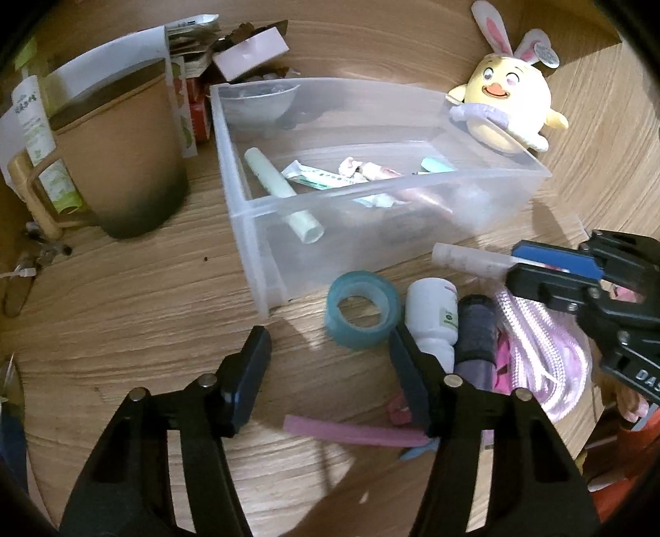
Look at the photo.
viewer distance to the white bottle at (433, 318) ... 0.114 m
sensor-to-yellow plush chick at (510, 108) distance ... 0.240 m
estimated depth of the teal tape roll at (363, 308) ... 0.144 m
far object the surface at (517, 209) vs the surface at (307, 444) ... The surface at (517, 209)
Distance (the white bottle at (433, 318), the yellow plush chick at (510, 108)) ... 0.353 m
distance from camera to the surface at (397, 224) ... 0.118 m
